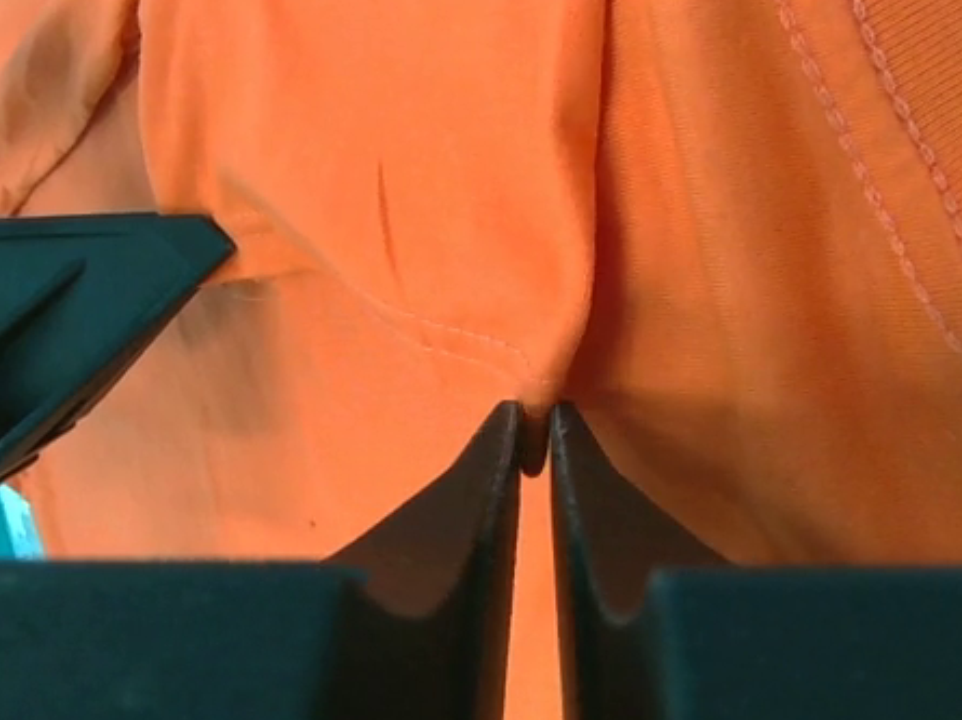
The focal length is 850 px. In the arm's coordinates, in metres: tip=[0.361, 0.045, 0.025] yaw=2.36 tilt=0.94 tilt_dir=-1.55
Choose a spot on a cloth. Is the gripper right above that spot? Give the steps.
Cloth: pixel (658, 104)
Spot straight below the gripper: (533, 419)
Gap right in the picture ≈ 0.019 m
Gap up in the picture ≈ 0.054 m
Picture right, in the arm's axes = (cos(yaw), sin(yaw)) = (cos(2.36), sin(2.36)) = (-0.710, 0.704)
Picture up, in the arm's axes = (-sin(yaw), cos(yaw)) = (-0.704, -0.710)
Move = gap right · picture right + gap up · picture up = 0.019 · (-0.710, 0.704) + 0.054 · (-0.704, -0.710) = (-0.052, -0.025) m
Goal = tip + move = (0.361, 0.045) + (-0.052, -0.025) = (0.309, 0.020) m
Length of the move = √((-0.052)² + (-0.025)²) = 0.058 m
Lined up (within 0.02 m)? 0.058 ≥ 0.02, so no
